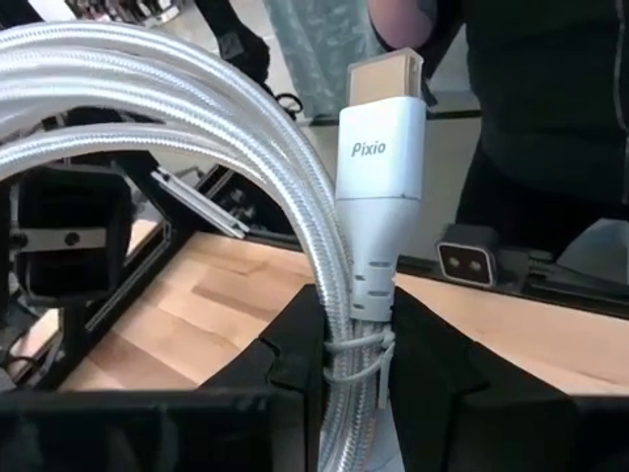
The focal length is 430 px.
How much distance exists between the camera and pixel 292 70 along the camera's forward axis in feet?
8.28

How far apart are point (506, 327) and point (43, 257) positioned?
31.8 cm

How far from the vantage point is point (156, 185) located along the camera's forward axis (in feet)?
1.97

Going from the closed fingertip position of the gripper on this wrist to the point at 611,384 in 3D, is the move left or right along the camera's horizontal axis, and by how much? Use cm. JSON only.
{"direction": "right", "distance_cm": 18.7}

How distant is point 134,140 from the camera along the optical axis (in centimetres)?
10.1

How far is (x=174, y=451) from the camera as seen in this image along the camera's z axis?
0.115 ft

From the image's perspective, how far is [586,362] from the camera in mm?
293

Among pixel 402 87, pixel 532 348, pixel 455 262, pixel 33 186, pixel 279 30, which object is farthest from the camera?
pixel 279 30

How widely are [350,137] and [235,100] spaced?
0.03m

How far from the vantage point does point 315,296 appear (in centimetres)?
9.7

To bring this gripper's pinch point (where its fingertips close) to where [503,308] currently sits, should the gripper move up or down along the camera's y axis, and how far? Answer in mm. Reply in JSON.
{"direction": "down", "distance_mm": 40}

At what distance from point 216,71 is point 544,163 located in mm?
610

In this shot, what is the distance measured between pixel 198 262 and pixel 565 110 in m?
0.51

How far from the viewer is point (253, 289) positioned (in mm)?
504

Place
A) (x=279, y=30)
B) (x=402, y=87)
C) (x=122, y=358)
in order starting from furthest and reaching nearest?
(x=279, y=30), (x=122, y=358), (x=402, y=87)

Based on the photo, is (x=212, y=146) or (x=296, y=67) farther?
(x=296, y=67)

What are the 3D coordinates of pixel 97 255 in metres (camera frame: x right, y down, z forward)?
(-0.103, 0.009, 0.202)

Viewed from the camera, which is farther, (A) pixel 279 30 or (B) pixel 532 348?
(A) pixel 279 30

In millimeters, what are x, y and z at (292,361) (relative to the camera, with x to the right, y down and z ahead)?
(-3, 20, 67)

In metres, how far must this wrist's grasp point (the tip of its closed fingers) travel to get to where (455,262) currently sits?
0.28

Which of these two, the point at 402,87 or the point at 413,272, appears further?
the point at 413,272

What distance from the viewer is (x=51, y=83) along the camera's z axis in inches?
3.76

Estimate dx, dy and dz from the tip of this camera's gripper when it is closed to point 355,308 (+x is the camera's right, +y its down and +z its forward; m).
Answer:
(-0.002, -0.005, -0.020)

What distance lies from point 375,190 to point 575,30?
0.49 m

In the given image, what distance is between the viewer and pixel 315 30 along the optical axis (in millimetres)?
2276

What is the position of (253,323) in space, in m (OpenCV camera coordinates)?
(-0.066, 0.095, 0.463)
